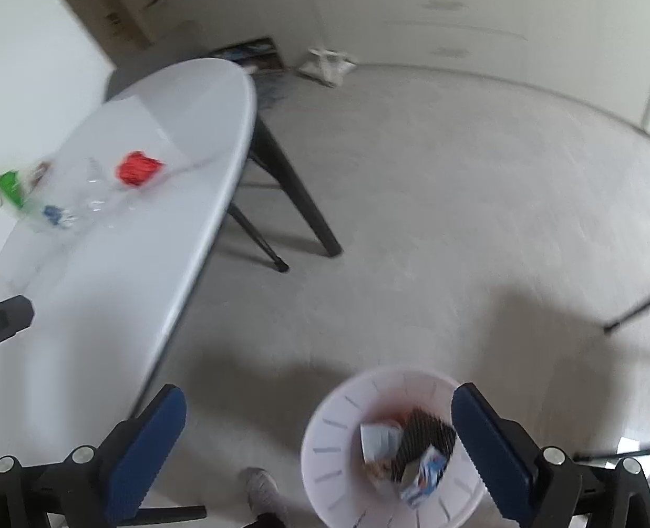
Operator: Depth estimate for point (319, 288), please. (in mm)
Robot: 1128mm
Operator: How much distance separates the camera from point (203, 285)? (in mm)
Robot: 1287mm
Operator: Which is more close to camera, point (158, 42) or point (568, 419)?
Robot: Point (568, 419)
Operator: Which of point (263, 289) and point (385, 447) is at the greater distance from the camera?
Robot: Point (263, 289)
